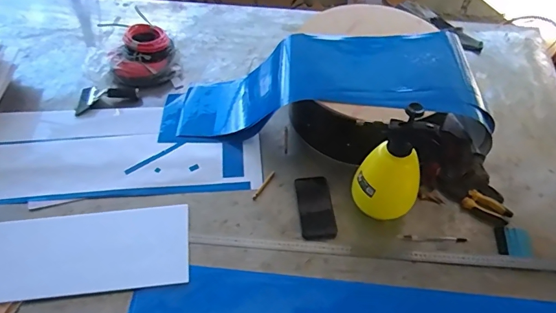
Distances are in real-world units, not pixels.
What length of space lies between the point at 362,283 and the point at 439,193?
30.6cm

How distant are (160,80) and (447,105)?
2.609ft

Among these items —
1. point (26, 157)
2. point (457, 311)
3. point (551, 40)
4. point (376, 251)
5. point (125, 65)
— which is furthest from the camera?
point (551, 40)

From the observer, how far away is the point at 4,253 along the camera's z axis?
958 mm

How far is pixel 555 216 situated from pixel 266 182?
66.3 cm

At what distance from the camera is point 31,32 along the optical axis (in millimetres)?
1408

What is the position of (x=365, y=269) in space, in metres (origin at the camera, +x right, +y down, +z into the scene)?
(0.188, 0.246, 0.877)

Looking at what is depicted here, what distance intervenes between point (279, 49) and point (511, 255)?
2.410ft

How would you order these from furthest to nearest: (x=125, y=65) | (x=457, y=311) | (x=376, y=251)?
(x=125, y=65) > (x=376, y=251) > (x=457, y=311)

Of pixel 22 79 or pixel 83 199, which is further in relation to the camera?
pixel 22 79

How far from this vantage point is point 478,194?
0.970 metres

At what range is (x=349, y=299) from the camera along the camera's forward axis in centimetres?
85.6

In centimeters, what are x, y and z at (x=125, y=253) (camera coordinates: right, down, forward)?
(-42.3, 27.1, 110.5)

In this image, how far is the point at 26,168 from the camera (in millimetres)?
1032

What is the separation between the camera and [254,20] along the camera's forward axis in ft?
4.748

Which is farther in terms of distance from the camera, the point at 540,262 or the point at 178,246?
the point at 178,246

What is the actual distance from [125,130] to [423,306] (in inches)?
33.34

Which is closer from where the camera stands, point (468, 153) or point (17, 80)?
point (468, 153)

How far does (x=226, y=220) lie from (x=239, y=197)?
0.072 m

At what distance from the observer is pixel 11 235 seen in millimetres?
942

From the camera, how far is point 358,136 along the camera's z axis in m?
1.004

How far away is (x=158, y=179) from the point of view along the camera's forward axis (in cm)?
100.3

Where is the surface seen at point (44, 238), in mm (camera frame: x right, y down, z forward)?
(-579, 203, 982)
